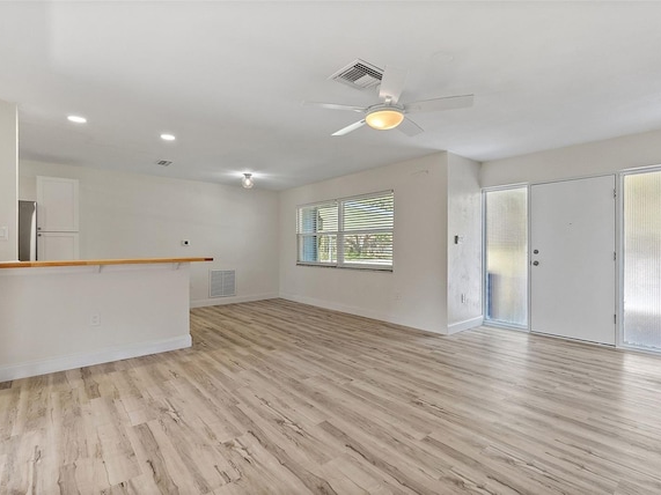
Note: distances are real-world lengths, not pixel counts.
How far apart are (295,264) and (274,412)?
4.92m

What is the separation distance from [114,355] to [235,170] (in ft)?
10.7

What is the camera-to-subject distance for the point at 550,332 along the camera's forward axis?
175 inches

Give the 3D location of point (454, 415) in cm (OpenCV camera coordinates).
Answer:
(88, 119, 237)

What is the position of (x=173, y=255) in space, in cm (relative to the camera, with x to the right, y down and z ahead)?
(-290, 14, 640)

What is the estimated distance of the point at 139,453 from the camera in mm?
2000

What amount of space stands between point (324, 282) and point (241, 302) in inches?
74.0

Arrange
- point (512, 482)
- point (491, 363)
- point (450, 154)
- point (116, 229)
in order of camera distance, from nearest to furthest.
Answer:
point (512, 482)
point (491, 363)
point (450, 154)
point (116, 229)

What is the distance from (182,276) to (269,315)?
211 cm

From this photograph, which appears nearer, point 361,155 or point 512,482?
point 512,482

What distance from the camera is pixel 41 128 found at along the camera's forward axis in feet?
12.4

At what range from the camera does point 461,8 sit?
1772 millimetres

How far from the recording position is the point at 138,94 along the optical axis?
2872mm

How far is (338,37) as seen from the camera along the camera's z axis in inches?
80.0

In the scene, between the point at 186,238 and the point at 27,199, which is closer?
the point at 27,199

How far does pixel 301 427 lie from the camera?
2.26 metres

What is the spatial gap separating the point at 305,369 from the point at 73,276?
2.44 m

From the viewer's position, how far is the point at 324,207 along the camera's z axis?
6695mm

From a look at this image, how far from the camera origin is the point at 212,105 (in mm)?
3092

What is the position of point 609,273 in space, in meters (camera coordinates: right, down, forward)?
(3.34, 0.31, 3.97)

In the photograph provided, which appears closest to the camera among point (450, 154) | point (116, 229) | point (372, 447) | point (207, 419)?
point (372, 447)

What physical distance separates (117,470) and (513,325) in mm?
4814

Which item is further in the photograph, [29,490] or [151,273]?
[151,273]
